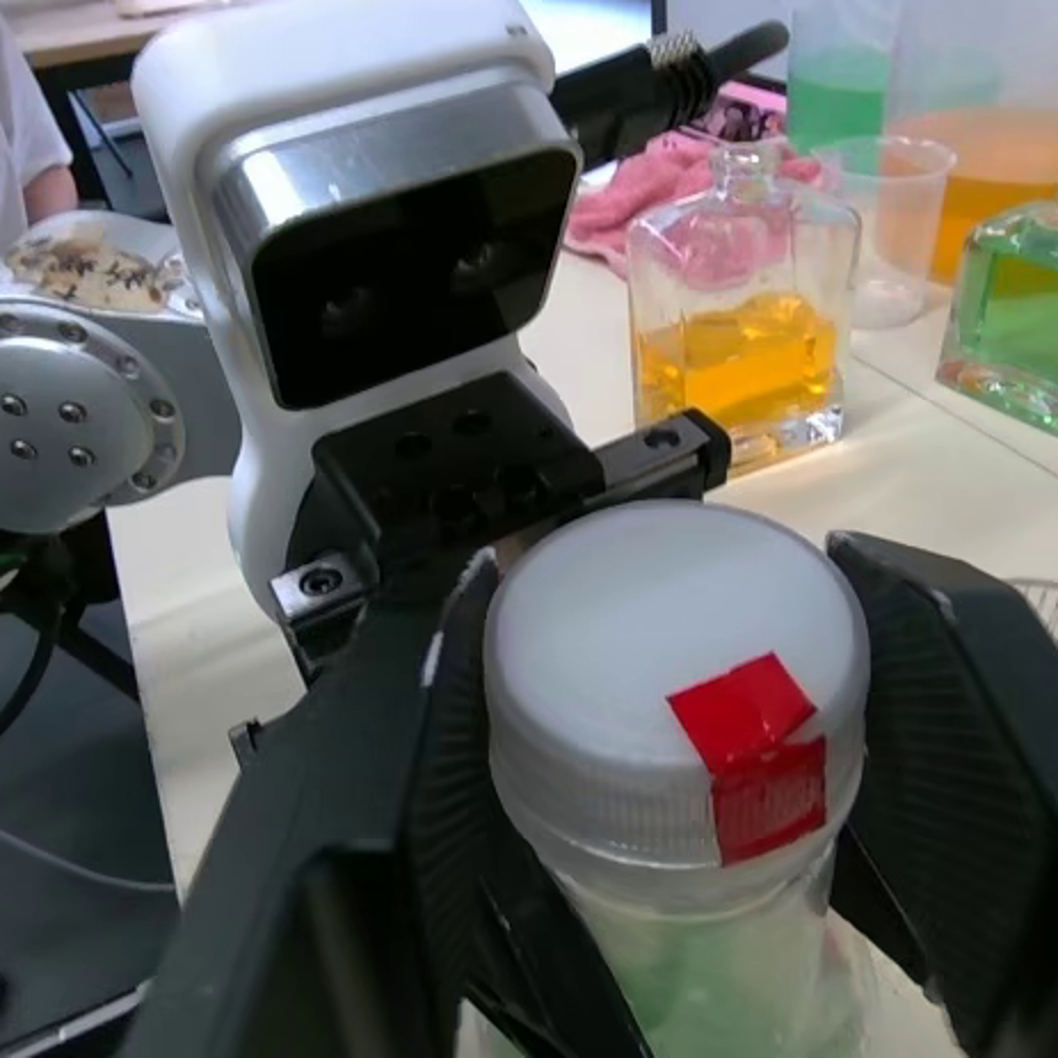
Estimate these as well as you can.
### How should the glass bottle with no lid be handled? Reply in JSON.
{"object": "open glass bottle", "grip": "gentle but firm, around the body", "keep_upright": true, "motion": "slow and smooth", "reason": "it is breakable and its liquid could spill"}

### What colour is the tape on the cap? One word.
Red

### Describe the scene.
A black gripper holds a clear bottle by its white cap, which has red tape on it, over a pale tabletop. Another robot arm part with a dark-fronted camera is close by. Behind it are a glass bottle of orange liquid, a bottle of green liquid, clear plastic containers and a pink cloth.

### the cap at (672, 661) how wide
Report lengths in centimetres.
3.3

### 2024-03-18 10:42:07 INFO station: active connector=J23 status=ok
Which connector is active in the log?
The active connector is J23.

